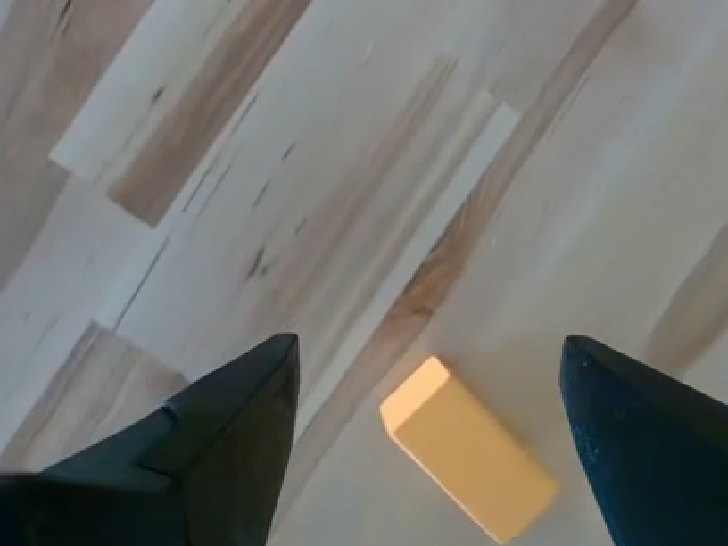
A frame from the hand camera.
distance from point (4, 263) to the orange-yellow block at (468, 448) is roughly 17.3 cm
Looking through the camera, the orange-yellow block at (468, 448) is about 19.5 cm away.
Point (686, 90) lies at a distance from point (40, 124) of about 23.8 cm.
The distance between the lens and point (686, 90) is 21.7 cm.
Point (4, 263) lies at roughly 20.7 cm from the camera.
